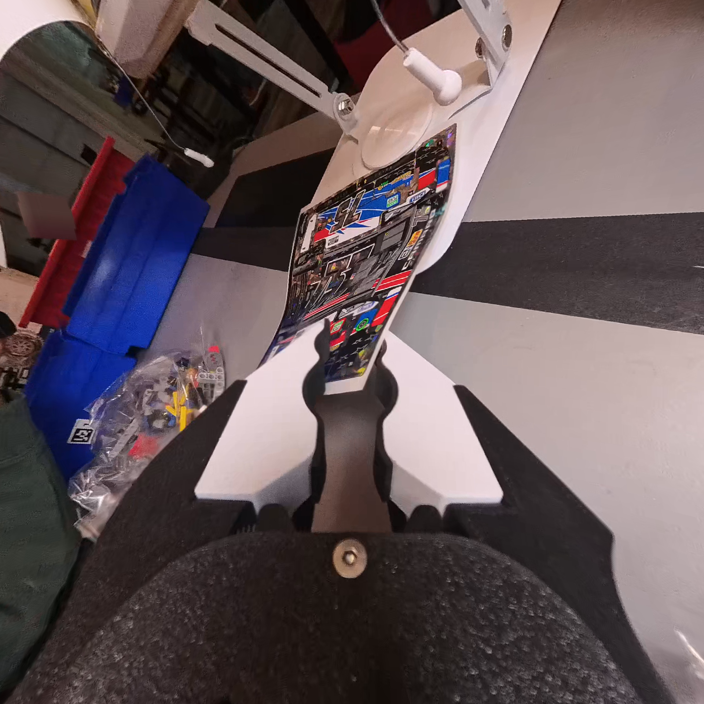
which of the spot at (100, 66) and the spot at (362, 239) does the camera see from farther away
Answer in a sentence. As for the spot at (100, 66) and the spot at (362, 239), the farther away is the spot at (100, 66).
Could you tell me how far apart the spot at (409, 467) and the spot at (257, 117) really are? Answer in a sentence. The distance of the spot at (409, 467) from the spot at (257, 117) is about 374.4 centimeters.
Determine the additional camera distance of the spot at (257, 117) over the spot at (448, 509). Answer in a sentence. Along the optical axis, the spot at (257, 117) is offset behind the spot at (448, 509) by 280.8 centimeters.
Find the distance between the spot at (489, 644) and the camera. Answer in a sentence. The spot at (489, 644) lies at roughly 4.1 centimeters from the camera.
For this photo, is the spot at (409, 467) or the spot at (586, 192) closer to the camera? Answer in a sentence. Out of the spot at (409, 467) and the spot at (586, 192), closest to the camera is the spot at (409, 467).
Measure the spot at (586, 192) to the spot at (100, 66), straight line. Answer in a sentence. The actual distance between the spot at (586, 192) and the spot at (100, 66) is close to 632.7 centimeters.
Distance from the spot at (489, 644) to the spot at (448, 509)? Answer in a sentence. A string stretched from the spot at (448, 509) to the spot at (489, 644) would measure 2.3 centimeters.
